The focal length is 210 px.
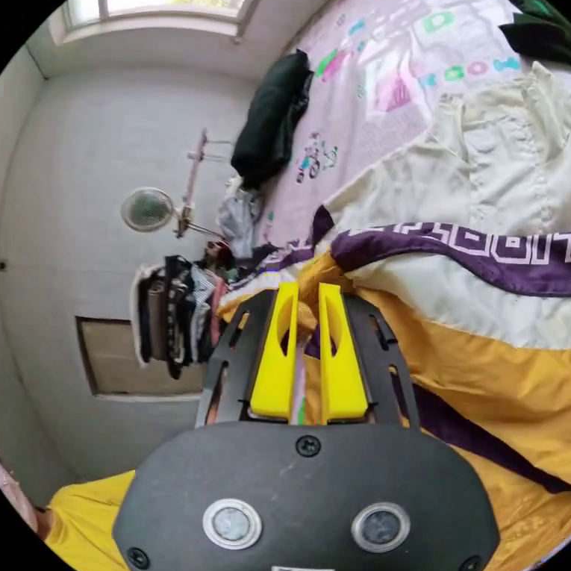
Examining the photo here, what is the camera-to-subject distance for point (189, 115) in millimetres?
1336

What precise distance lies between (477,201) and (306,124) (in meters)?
0.61

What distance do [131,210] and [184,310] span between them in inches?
19.13

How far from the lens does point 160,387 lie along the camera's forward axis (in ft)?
5.95

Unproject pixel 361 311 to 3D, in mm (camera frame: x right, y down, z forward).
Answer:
(35, 12, 92)

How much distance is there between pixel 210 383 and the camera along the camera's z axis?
66 millimetres

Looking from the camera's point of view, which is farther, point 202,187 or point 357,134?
point 202,187

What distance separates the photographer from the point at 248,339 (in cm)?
8.2

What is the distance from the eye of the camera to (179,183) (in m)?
1.48

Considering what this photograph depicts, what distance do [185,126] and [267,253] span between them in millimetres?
1636

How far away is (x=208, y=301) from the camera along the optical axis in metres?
0.78

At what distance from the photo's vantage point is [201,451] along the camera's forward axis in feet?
0.14

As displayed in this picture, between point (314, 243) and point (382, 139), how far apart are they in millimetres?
238

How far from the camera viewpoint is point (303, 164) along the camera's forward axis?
1.821 feet

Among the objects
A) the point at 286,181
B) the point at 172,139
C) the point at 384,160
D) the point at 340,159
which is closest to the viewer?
the point at 384,160

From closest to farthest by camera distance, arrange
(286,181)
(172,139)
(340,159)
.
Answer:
1. (340,159)
2. (286,181)
3. (172,139)

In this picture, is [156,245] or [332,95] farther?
[156,245]

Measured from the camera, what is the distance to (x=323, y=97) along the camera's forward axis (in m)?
0.47

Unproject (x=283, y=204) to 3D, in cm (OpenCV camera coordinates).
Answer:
(-1.0, -26.9, 66.1)

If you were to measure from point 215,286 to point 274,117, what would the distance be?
0.67 meters

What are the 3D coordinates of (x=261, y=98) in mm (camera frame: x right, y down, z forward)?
(-109, -717, 615)

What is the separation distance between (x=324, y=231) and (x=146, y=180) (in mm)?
1693

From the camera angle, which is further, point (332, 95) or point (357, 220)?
point (332, 95)
